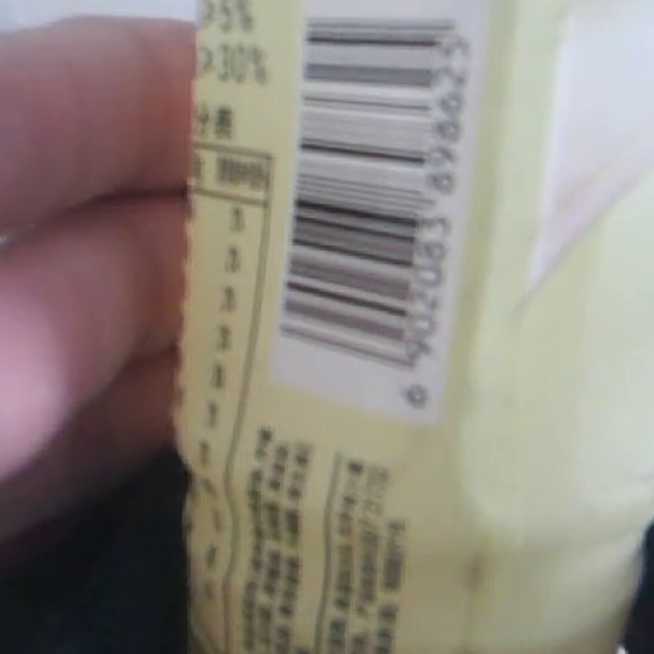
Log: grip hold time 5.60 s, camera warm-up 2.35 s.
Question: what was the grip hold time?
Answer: 5.60 s

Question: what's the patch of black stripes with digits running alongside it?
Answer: It's a barcode printed on the yellow packaging.

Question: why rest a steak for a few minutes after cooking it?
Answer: Resting helps the meat hold onto its juices when you cut it.

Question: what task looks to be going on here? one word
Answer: Scanning

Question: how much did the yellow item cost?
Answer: Can't tell, no price is visible in the photo.

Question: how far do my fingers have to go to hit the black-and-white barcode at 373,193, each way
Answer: 0.2 inches to the left, 2.1 inches up, 1.0 inches back

